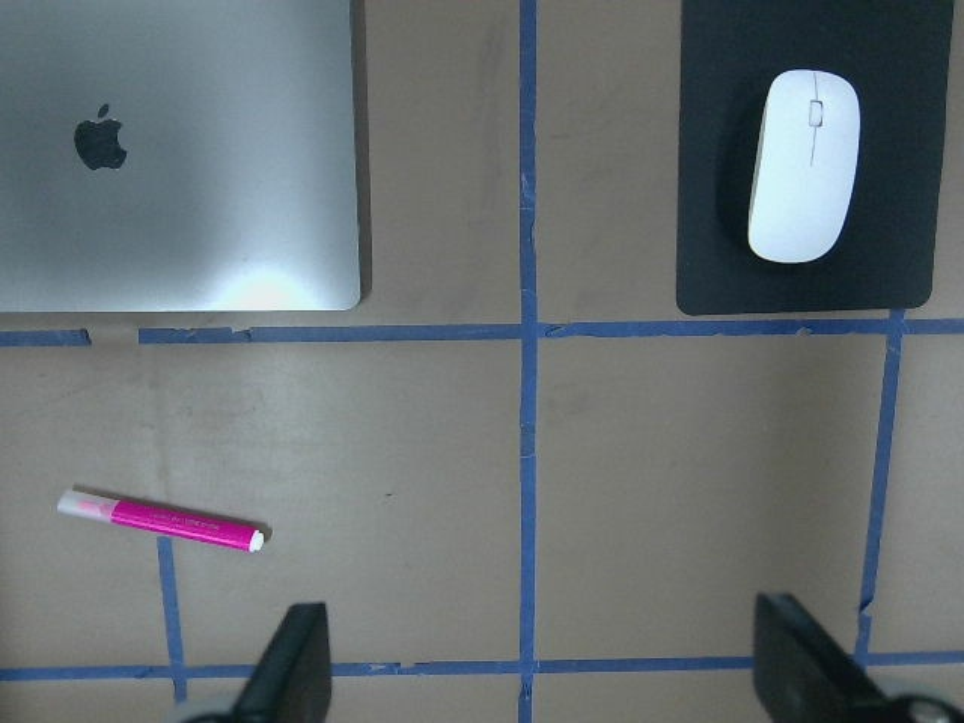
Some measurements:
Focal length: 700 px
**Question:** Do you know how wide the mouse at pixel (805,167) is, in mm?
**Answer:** 60 mm

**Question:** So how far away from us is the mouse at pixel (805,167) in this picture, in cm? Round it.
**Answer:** 41 cm

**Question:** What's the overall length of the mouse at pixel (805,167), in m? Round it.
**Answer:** 0.11 m

